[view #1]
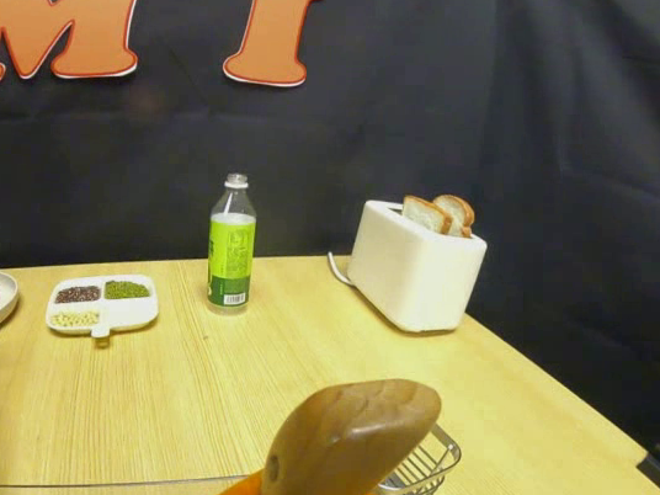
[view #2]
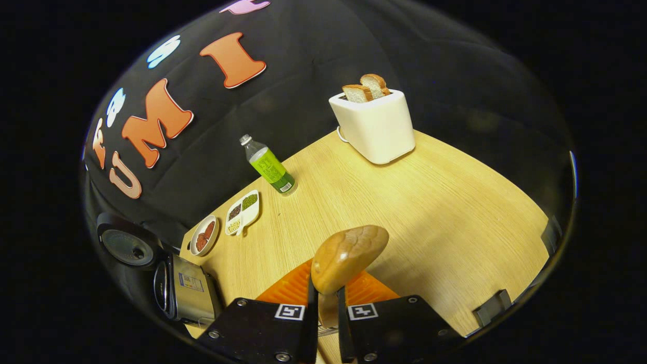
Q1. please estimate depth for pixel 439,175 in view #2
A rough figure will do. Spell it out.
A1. ten inches

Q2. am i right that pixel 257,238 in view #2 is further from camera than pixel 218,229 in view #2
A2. no

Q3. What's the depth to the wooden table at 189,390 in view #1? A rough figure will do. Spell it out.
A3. fourteen inches

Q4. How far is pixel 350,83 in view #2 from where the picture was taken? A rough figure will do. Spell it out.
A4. twenty-one inches

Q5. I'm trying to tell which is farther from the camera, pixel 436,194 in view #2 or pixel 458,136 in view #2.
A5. pixel 458,136 in view #2

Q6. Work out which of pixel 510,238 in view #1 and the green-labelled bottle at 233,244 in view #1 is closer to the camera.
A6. the green-labelled bottle at 233,244 in view #1

